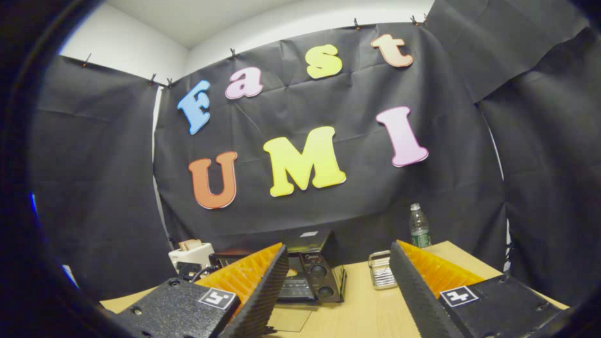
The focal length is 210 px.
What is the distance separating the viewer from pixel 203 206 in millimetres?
1022

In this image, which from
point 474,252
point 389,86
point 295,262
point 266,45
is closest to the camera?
point 295,262

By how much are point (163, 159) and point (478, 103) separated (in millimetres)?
1796

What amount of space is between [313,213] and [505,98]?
39.94 inches

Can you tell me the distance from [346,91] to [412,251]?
0.974 meters

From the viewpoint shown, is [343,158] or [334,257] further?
[343,158]

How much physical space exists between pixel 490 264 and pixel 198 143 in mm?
1700

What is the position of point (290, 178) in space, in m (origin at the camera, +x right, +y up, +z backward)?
(-0.045, -0.048, -0.940)

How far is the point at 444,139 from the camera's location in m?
0.752

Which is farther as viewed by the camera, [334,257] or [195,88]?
[195,88]

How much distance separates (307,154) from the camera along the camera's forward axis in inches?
36.91

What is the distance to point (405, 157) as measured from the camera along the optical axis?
0.798 m

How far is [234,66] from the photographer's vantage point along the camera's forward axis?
1134 millimetres

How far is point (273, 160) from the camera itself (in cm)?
96.8

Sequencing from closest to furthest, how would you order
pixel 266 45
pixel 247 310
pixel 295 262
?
pixel 247 310 → pixel 295 262 → pixel 266 45

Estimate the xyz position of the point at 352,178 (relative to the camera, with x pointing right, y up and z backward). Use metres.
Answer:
(0.218, -0.049, -0.859)

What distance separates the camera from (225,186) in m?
1.006

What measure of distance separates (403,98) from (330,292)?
93.6 cm

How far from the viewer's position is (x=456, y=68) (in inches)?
29.57

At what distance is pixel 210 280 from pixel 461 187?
3.115 ft

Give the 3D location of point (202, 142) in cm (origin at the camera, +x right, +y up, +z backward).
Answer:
(-57.1, 16.4, -109.5)

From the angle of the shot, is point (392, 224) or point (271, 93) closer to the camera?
point (392, 224)

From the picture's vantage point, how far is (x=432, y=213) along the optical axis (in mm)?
724
